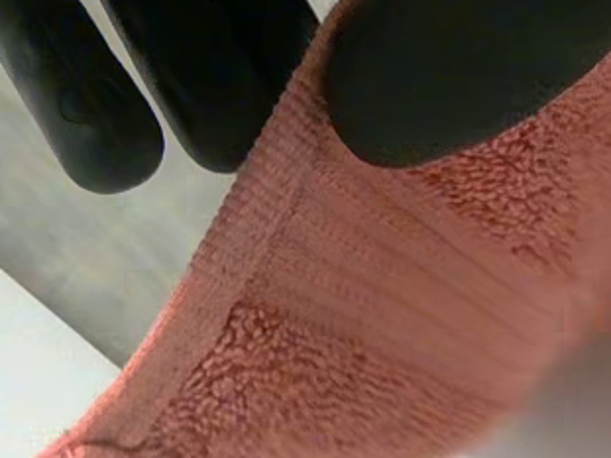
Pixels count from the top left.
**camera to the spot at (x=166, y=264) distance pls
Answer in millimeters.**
755mm

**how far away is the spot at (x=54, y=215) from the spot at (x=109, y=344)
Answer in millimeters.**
142mm

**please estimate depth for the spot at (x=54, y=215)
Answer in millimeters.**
725mm

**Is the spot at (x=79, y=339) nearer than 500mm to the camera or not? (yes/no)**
no

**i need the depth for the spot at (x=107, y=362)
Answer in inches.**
30in

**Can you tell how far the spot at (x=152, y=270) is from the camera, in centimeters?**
76cm

